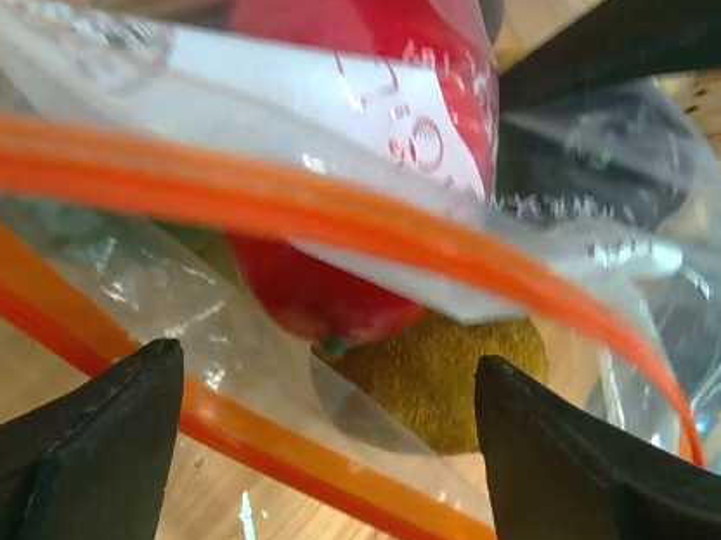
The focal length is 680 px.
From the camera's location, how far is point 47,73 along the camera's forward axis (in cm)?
9.8

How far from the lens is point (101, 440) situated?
0.09 metres

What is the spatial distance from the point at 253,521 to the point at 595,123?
6.53 inches

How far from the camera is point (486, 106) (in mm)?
140

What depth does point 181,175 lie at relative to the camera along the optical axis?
10.0 cm

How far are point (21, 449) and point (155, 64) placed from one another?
6.0 centimetres

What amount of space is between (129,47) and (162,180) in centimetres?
2.2

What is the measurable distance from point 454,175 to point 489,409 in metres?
0.04

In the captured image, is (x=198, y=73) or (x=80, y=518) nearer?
(x=80, y=518)

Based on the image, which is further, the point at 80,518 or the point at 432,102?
the point at 432,102

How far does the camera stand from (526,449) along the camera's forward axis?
105 mm

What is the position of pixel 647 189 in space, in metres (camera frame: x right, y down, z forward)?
(0.075, -0.021, 0.181)

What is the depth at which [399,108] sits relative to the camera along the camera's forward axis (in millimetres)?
124

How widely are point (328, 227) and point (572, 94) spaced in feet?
0.28

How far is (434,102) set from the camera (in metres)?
0.13

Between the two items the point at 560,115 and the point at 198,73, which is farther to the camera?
the point at 560,115

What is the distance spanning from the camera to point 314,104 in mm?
115

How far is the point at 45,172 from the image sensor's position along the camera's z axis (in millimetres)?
97

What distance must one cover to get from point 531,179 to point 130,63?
104 mm

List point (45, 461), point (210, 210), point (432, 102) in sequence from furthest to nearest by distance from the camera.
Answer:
point (432, 102)
point (210, 210)
point (45, 461)

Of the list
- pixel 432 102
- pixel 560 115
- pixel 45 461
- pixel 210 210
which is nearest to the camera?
pixel 45 461

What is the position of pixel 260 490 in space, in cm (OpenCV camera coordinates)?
(-3.5, 7.7, 23.3)

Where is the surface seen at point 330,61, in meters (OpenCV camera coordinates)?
(-0.005, -0.036, 0.118)
